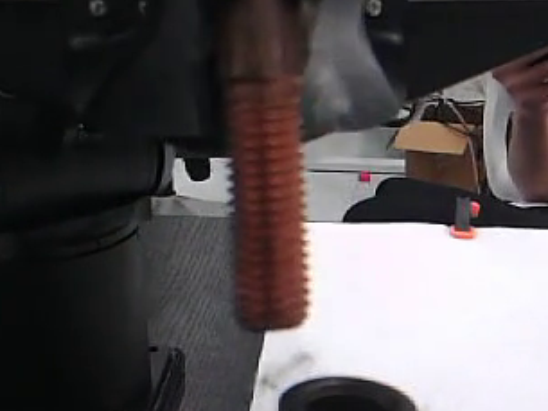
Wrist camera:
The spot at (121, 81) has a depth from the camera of 0.15 m.
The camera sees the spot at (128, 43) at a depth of 0.15 m.
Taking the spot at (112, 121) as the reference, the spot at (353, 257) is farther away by 0.43 m.
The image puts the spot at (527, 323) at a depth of 0.49 m.
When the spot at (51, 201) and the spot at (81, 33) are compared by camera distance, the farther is the spot at (51, 201).
